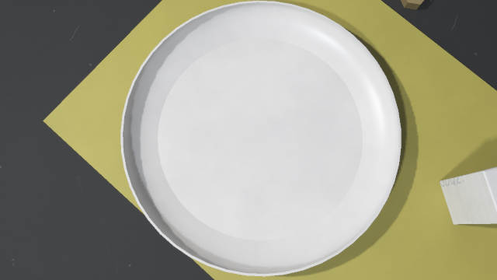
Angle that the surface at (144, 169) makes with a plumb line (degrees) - 64 degrees
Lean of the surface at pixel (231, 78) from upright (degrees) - 90 degrees
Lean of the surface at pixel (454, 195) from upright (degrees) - 0 degrees
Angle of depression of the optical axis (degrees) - 79 degrees
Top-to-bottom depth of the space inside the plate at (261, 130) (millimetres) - 16 mm
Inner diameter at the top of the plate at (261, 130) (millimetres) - 180 mm
